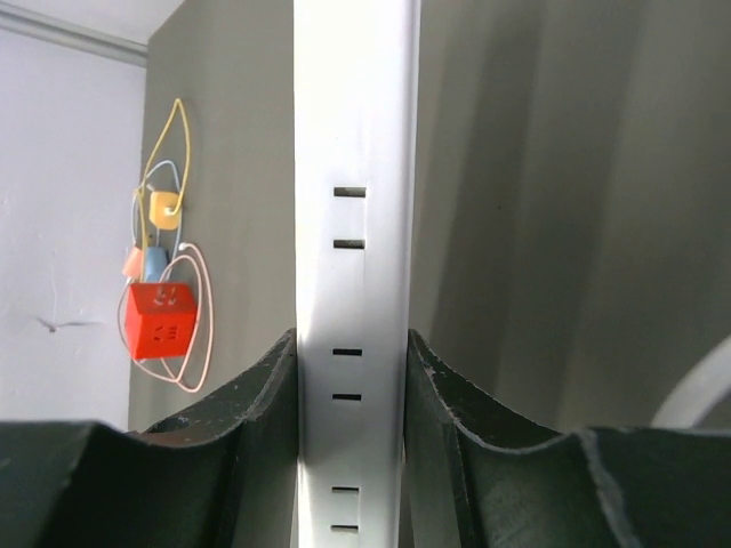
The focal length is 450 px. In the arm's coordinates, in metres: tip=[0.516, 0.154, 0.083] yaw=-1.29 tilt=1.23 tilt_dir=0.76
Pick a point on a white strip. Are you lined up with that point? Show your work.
White strip: at (356, 48)
Where the gripper would land, going straight down: (470, 336)
Error right in the image: about 0.046 m (measured in the arm's xy plane; from this camera angle, the point appears left of the landing spot)
Error up in the image: about 0.065 m
Image right, in the arm's axes = (cos(yaw), sin(yaw)) = (cos(-1.29), sin(-1.29)) = (0.277, -0.961)
Image up, in the arm's axes = (-sin(yaw), cos(yaw)) = (0.961, 0.277)
Move = error right * image right + error up * image up = 0.046 * (0.277, -0.961) + 0.065 * (0.961, 0.277) = (0.075, -0.026) m
New position = tip + move = (0.516, 0.154) + (0.075, -0.026) = (0.591, 0.128) m
Distance to move = sqrt(0.075^2 + (-0.026)^2) = 0.079 m
Lined up (within 0.02 m)? 0.079 >= 0.02, so no
